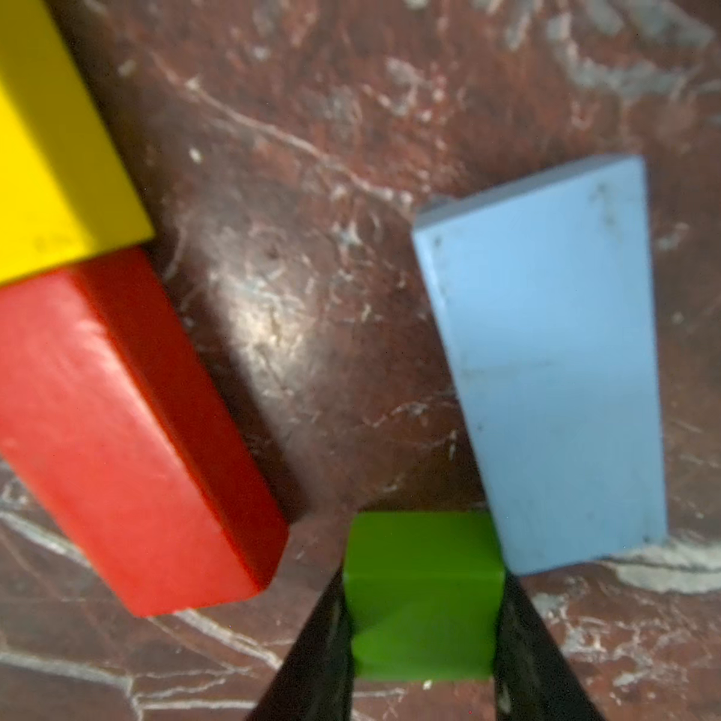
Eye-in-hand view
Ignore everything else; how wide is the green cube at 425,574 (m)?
0.030 m
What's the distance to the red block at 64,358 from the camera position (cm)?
5.7 cm
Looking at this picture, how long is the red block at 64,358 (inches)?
2.3 in
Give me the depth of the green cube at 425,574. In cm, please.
7.6 cm
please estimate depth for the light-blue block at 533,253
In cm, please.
5.2 cm
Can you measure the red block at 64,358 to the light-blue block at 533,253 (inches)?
2.6 in
